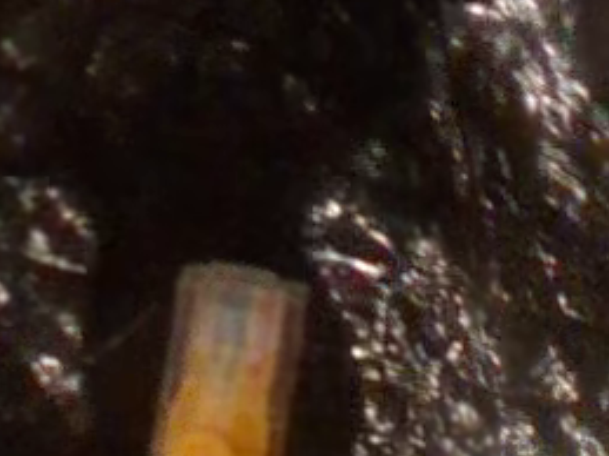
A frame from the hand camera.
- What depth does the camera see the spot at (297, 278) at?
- about 5.4 in
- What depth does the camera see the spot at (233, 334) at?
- about 5.0 in
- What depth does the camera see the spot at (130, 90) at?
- about 5.0 in
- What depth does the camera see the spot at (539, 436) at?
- about 6.0 in
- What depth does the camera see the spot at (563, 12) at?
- about 5.3 in
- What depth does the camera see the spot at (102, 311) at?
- about 5.3 in
